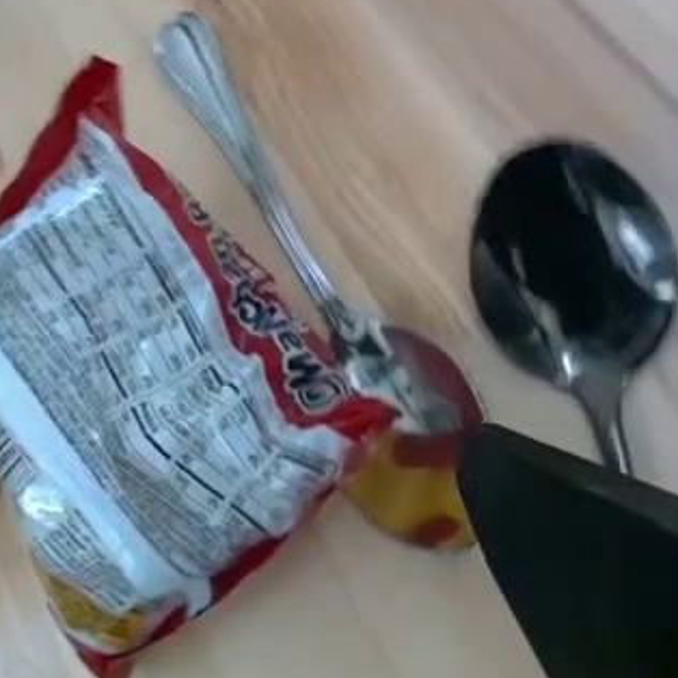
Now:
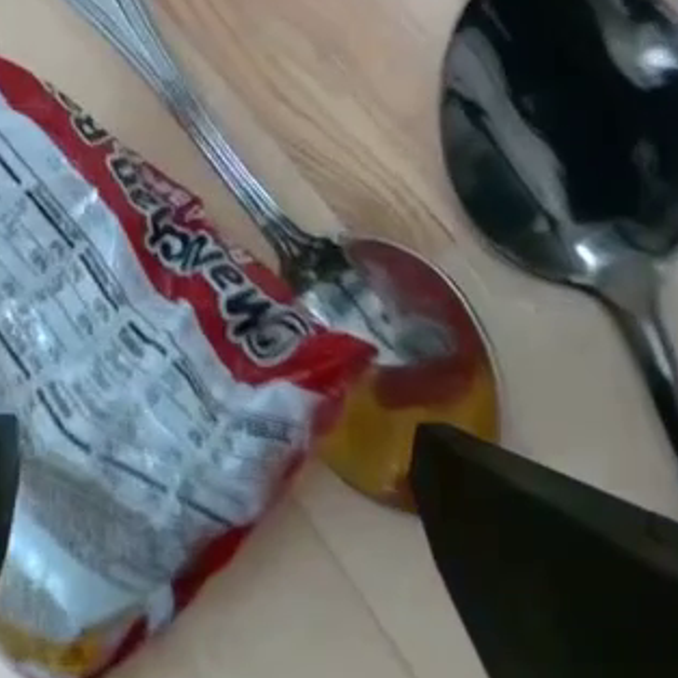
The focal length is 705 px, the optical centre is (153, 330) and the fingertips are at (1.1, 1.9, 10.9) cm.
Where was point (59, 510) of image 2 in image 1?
[139, 502]
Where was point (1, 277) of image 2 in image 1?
[113, 316]
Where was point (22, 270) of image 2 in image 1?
[131, 313]
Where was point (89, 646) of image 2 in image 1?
[134, 623]
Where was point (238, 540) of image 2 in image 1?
[272, 549]
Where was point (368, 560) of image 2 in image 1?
[370, 584]
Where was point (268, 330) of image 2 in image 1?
[316, 387]
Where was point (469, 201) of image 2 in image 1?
[484, 311]
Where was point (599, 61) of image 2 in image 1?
[591, 227]
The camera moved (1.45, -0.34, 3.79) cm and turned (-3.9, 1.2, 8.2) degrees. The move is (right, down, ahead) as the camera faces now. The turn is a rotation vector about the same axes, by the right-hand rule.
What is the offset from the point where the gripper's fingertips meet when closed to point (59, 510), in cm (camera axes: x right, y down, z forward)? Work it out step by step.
In image 1: (139, 502)
Lens distortion: small
Without the rotation = (139, 502) rotated by (3.9, -1.2, -8.2) degrees = (146, 453)
Shift in x = 146 - 59 = 87 px
Pixels from centre = 146 - 153 = -7 px
Depth = (focal length · move right - pixels from centre · move ahead) / shift = (705 · 1.45 - (-7) · 3.79) / 87 = (1022.25 - (-26.53)) / 87 = 1048.78 / 87 = 12.1 cm
Right of the camera = (x - centre x) · depth / focal length = (59 - 153) · 12.1 / 705 = -1.6 cm
Down from the camera = (y - centre y) · depth / focal length = (510 - 330) · 12.1 / 705 = 3.1 cm
From the fingertips = (right, down, depth) - fingertips = (-1.6, 3.1, 12.1) - (1.1, 1.9, 10.9) = (-2.7, 1.2, 1.2) cm
Would the fingertips close on that exact spot? maybe
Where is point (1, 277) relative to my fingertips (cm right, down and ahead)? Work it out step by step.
In image 1: (113, 316)
Lens distortion: small
Without the rotation = (113, 316) rotated by (3.9, -1.2, -8.2) degrees = (93, 275)
Shift in x = 93 - 1 = 92 px
Pixels from centre = 93 - 153 = -60 px
Depth = (focal length · move right - pixels from centre · move ahead) / shift = (705 · 1.45 - (-60) · 3.79) / 92 = (1022.25 - (-227.4)) / 92 = 1249.65 / 92 = 13.6 cm
Right of the camera = (x - centre x) · depth / focal length = (1 - 153) · 13.6 / 705 = -2.9 cm
Down from the camera = (y - centre y) · depth / focal length = (277 - 330) · 13.6 / 705 = -1.0 cm
From the fingertips = (right, down, depth) - fingertips = (-2.9, -1.0, 13.6) - (1.1, 1.9, 10.9) = (-4.0, -2.9, 2.7) cm
Would the fingertips close on that exact spot? no
